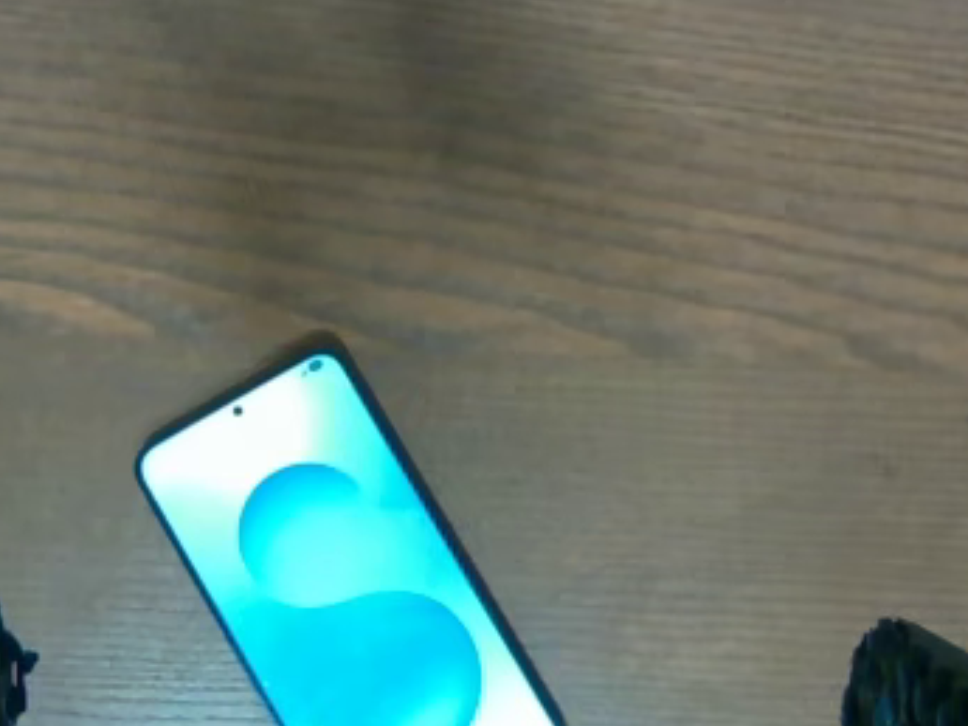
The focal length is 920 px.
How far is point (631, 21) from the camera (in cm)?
33.4
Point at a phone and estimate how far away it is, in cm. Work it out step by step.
Position in the image: (384, 659)
Edges: (248, 674), (461, 549)
Size in the image = √((461 − 248)² + (674 − 549)²) = 247 px
Physical size ≈ 7.6 cm
Distance from the camera = focal length × physical size / size in the image = 920 × 7.6 / 247 = 28.3 cm
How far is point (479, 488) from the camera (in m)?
0.303
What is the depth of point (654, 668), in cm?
30.1
